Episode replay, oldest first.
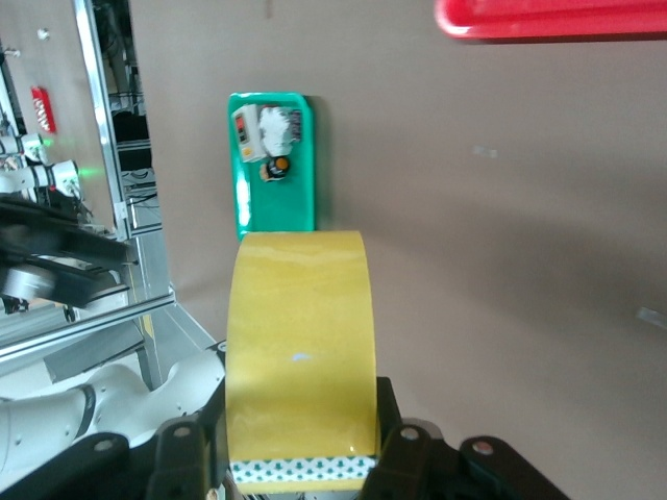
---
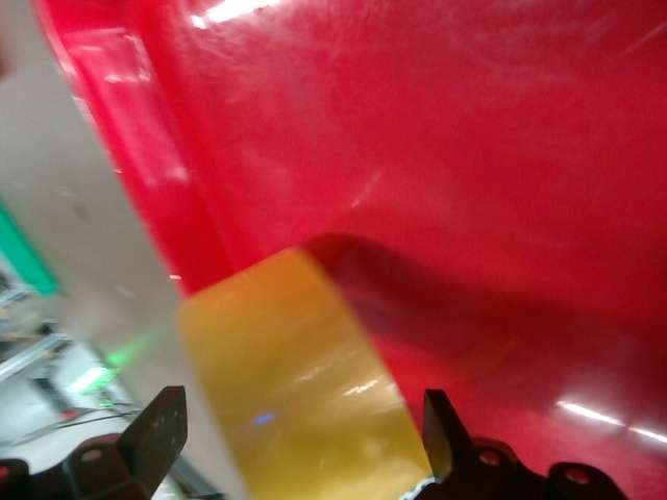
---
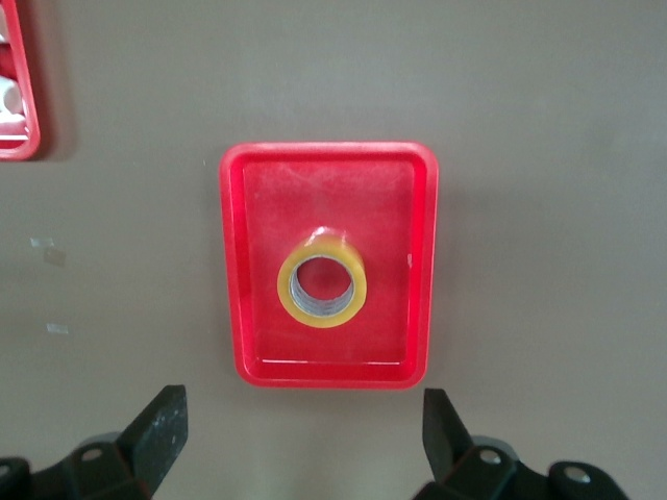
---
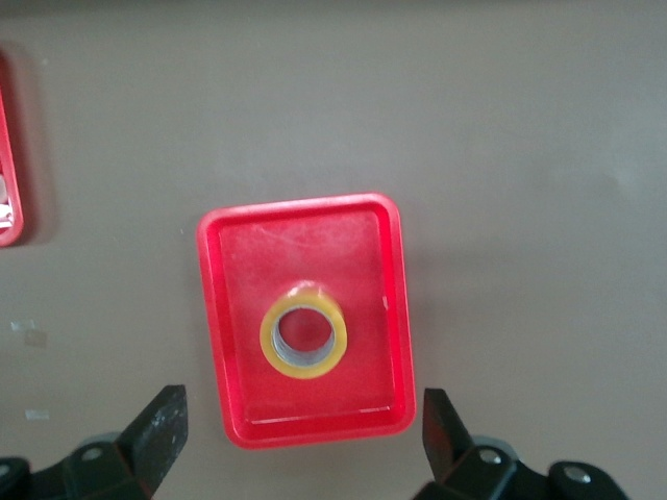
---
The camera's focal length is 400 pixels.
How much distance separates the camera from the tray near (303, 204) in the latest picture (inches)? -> about 21.0 inches
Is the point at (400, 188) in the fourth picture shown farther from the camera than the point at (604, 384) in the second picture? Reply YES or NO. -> YES
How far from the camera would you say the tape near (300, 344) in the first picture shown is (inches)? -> about 5.1 inches
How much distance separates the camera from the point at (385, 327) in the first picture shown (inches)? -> about 26.9 inches
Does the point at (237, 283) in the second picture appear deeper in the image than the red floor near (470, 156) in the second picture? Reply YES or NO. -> YES
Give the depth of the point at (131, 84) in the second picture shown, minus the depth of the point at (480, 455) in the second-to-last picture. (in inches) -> 3.3 inches
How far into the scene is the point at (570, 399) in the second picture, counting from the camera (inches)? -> about 5.3 inches
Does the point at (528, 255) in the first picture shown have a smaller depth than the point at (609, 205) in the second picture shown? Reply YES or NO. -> NO
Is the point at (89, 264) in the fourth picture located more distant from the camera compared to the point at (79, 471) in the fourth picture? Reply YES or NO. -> YES
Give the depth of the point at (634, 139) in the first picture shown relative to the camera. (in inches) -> about 14.5 inches
